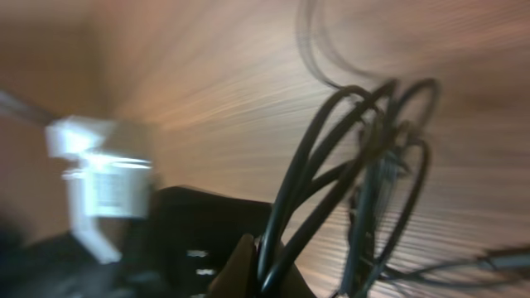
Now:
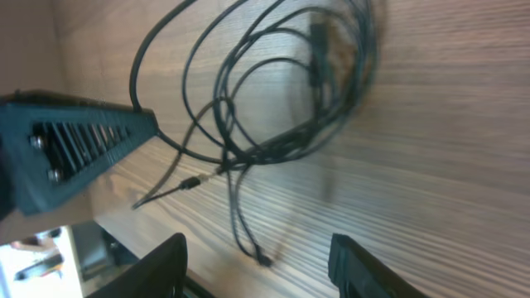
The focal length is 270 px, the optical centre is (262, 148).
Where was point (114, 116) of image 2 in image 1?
moved
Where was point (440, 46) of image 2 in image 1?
[343, 75]
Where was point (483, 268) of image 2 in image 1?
[419, 230]
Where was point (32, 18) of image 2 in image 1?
[82, 107]
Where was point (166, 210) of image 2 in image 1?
hidden
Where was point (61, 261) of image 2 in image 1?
out of view
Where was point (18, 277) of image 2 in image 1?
out of view
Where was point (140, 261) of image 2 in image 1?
on the gripper
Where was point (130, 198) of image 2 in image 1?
hidden
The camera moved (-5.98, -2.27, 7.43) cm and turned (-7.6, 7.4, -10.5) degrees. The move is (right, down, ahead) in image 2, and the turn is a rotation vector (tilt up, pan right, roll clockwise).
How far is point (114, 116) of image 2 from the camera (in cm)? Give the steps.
Same point in image 1: it moved, so can't triangulate
Depth: about 16.2 cm
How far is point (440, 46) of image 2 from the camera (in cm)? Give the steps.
Same point in image 1: (343, 75)
Lens distortion: small
With the camera's turn undone = (343, 75) rotated by (7.6, -7.4, 10.5) degrees = (324, 52)
Shift in x = 324 - 440 = -116 px
Pixels from centre = 324 - 262 = 62 px
Depth = (focal length * move right - pixels from centre * move ahead) / shift = (270 * (-5.98) - 62 * 7.43) / (-116) = (-1614.6 - 460.66) / (-116) = -2075.26 / (-116) = 17.9 cm
